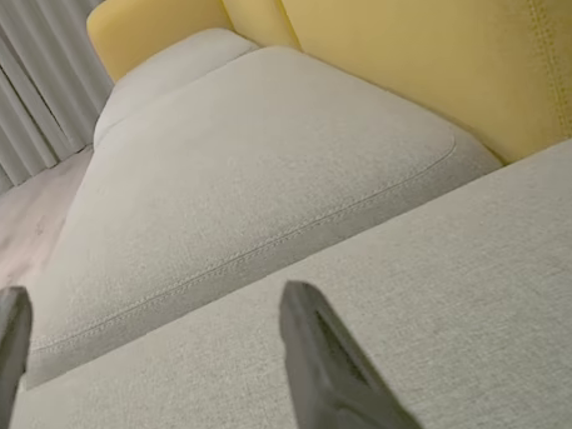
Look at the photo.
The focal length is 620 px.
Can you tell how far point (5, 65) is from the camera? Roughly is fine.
3.41 m or so.
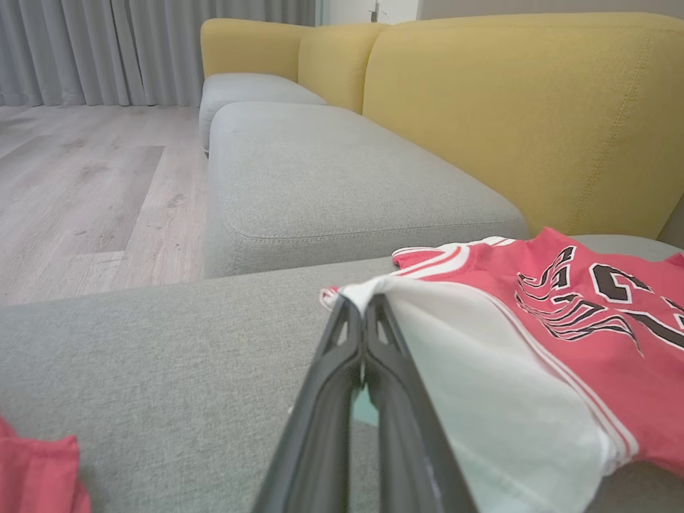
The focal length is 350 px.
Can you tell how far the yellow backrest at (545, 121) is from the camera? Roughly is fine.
0.64 m or so.
